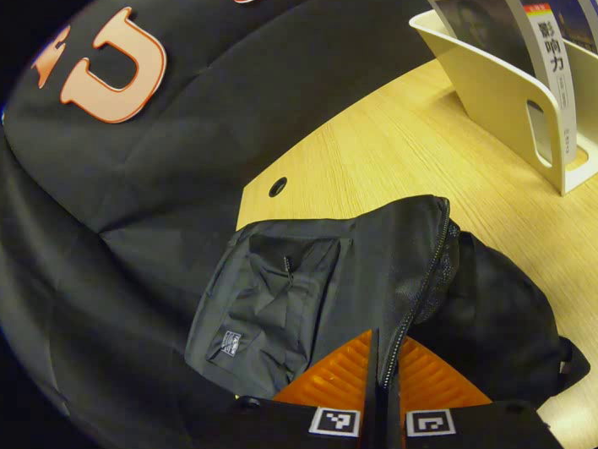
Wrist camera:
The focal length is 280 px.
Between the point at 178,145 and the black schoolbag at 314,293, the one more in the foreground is the black schoolbag at 314,293.
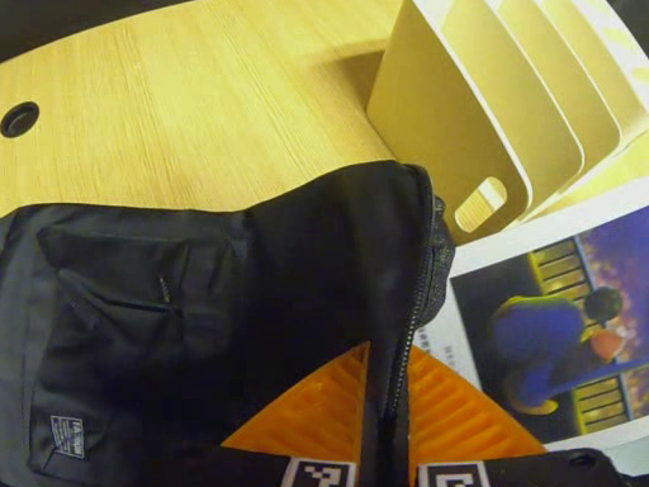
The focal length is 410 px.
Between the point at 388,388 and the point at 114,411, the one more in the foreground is the point at 388,388.
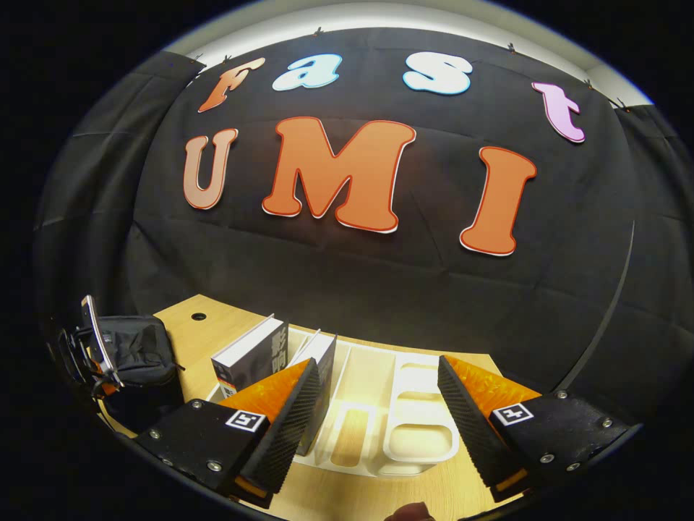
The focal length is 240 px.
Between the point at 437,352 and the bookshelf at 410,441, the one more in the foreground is the bookshelf at 410,441.
